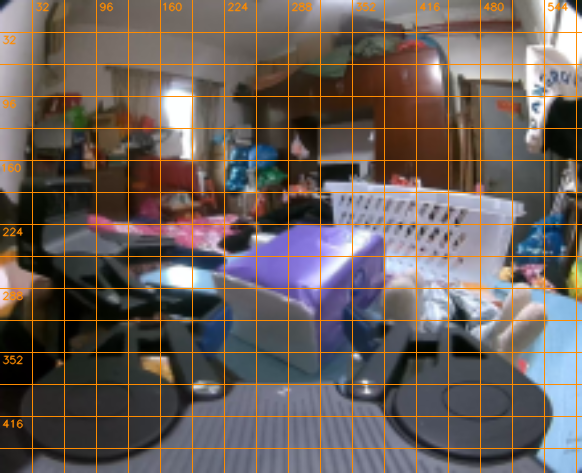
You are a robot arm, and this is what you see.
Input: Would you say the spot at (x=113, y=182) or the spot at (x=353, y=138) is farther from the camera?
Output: the spot at (x=353, y=138)
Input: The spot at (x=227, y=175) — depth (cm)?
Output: around 344cm
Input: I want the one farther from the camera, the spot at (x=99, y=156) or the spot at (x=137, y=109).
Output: the spot at (x=137, y=109)
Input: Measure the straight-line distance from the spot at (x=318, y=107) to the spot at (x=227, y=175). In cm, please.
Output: around 146cm
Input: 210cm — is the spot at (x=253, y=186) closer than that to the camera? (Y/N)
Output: N
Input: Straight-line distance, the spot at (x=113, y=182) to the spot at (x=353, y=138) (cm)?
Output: around 280cm
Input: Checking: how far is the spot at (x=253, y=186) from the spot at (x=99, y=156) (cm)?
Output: around 186cm
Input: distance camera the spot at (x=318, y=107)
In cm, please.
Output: around 284cm
